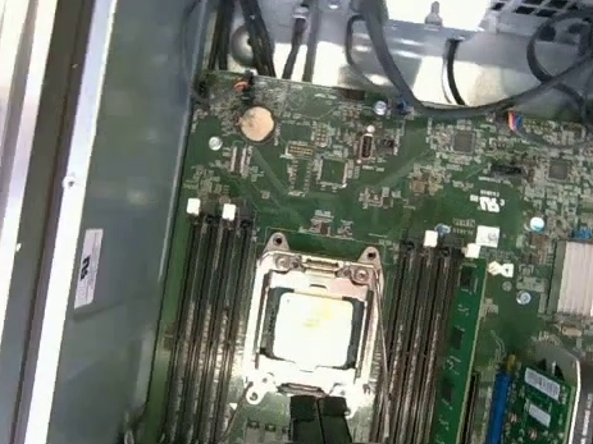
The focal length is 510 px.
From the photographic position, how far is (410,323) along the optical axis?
0.299 metres

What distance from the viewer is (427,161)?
30.4 cm

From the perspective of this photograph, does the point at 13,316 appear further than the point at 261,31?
No

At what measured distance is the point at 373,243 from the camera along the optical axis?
0.992 feet

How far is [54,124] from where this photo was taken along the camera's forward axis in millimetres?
156

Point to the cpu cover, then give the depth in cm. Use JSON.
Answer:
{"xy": [265, 323], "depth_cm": 29.9}

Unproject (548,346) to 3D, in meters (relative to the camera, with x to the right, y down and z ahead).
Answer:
(0.138, 0.068, 0.278)

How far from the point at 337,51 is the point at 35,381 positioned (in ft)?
0.824

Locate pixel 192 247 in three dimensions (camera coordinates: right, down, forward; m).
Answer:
(-0.062, 0.015, 0.301)

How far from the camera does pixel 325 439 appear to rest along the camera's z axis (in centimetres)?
12.7

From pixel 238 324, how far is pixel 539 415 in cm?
17.1

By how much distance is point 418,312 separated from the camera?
0.299 meters

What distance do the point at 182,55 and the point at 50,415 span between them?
18.7cm

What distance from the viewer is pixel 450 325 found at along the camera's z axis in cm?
29.0

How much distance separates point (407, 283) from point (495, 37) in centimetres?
16.3

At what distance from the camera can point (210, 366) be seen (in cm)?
30.0

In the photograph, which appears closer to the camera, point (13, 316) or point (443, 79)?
point (13, 316)

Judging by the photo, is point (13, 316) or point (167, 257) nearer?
point (13, 316)
